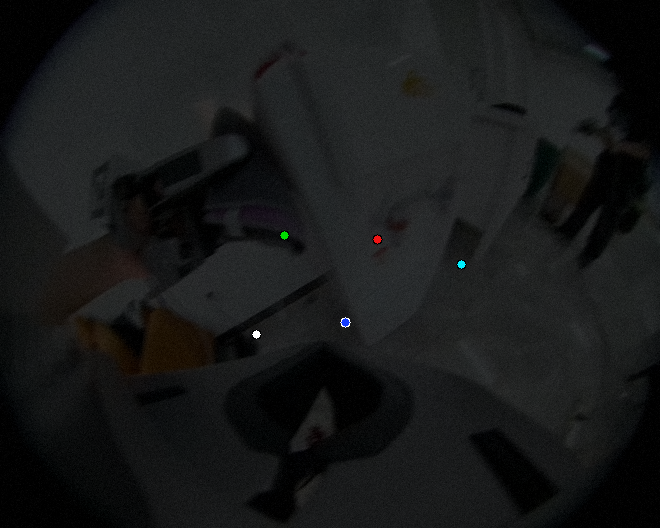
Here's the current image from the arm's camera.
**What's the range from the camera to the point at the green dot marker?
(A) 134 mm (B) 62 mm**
A

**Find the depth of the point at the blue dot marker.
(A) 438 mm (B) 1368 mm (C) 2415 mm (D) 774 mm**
D

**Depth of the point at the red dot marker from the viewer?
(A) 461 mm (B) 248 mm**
B

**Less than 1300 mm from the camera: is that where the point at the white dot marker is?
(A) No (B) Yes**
B

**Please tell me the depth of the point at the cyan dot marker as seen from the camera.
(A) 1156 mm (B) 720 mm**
B

